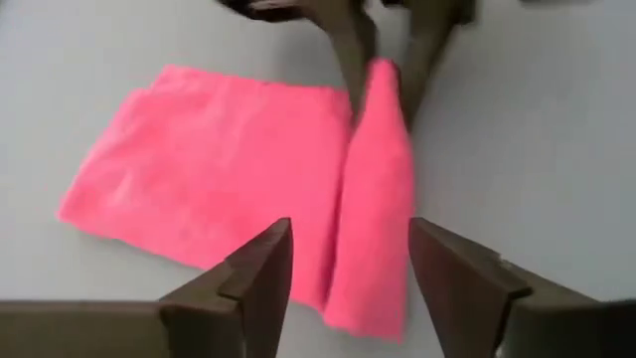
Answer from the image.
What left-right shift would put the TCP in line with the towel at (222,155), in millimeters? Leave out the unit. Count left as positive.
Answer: 71
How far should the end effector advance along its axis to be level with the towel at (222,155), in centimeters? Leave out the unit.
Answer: 9.5
